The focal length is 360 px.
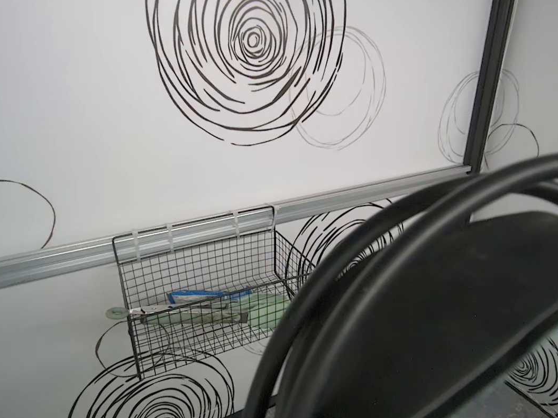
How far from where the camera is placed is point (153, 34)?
501mm

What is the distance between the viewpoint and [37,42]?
17.78 inches

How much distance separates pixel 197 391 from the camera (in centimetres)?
71.4

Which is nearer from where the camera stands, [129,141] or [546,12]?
[129,141]

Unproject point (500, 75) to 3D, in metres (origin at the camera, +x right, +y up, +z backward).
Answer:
(0.480, 0.267, -0.778)

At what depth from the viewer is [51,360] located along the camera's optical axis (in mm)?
575

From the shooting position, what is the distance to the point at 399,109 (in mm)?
720

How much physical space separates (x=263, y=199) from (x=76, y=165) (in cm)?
29.3

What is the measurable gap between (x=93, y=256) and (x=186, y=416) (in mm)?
402

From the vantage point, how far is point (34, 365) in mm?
567

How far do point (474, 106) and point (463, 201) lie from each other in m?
0.863

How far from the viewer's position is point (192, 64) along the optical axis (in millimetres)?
533

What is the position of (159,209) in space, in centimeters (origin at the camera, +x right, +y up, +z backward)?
(-18.9, -0.3, -57.1)

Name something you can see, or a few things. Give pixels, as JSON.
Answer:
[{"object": "black wire basket", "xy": [201, 297]}]

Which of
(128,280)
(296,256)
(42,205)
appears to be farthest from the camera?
(296,256)

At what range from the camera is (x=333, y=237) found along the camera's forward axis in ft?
2.471

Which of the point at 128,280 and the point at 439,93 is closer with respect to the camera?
the point at 128,280

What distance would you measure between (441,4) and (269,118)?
0.400 metres
